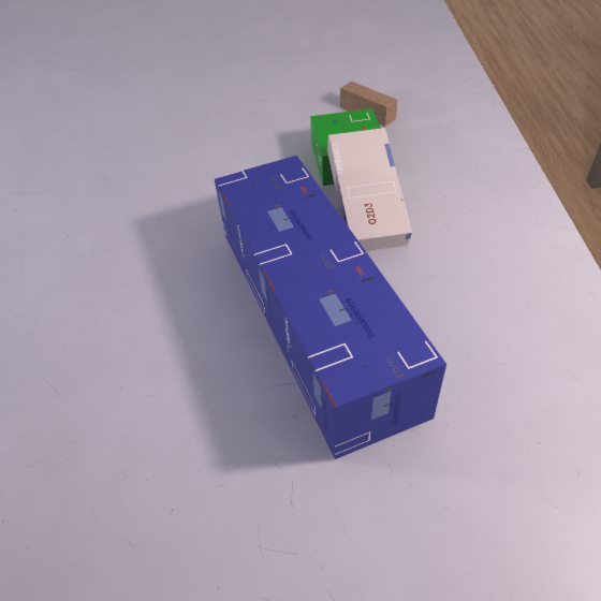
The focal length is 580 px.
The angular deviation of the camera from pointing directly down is 41 degrees.
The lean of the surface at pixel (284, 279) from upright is 90 degrees.
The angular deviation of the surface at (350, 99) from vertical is 1 degree.
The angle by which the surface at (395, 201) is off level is 19 degrees.
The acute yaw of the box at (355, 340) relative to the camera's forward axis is 19 degrees.
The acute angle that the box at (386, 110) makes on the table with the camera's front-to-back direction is 44 degrees.
